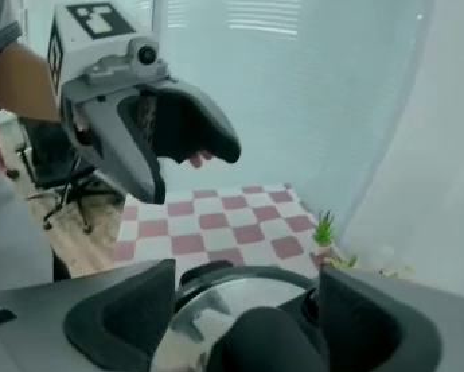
Does the surface at <404, 139> fall at a range of less than 86 centimeters from the camera?
yes
Does the surface at <378, 4> fall at a range of less than 20 centimeters from the camera?
no
Does the surface at <361, 243> fall at a range of less than 110 centimeters from the camera?
yes
Does the surface at <207, 14> fall at a range of less than 30 centimeters from the camera?
no
